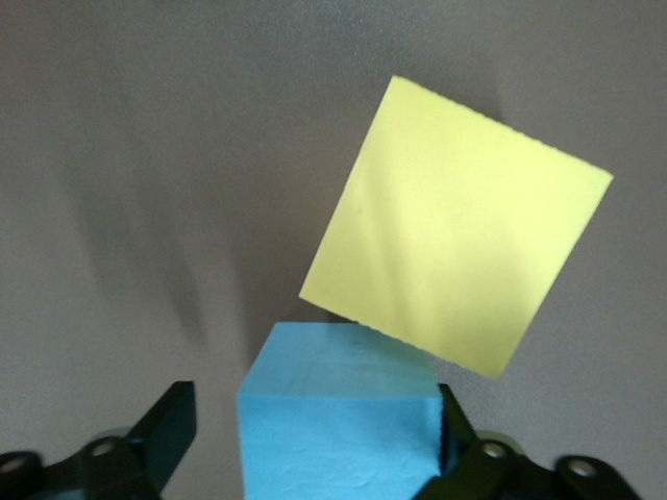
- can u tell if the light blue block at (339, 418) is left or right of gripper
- Right.
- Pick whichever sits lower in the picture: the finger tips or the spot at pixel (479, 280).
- The finger tips.
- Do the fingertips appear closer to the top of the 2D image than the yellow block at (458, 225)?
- No.
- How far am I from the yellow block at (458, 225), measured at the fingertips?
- 101 millimeters.
